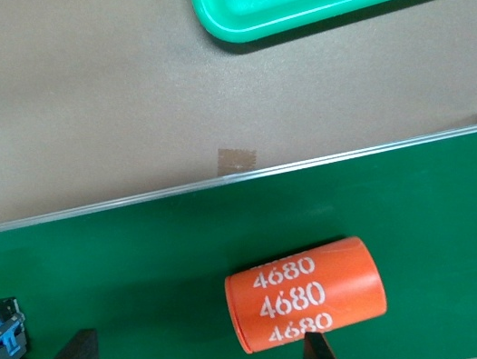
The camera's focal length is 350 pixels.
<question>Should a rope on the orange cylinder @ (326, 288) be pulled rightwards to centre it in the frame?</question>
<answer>No</answer>
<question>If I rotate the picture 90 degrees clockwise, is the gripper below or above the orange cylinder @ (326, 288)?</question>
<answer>Above</answer>
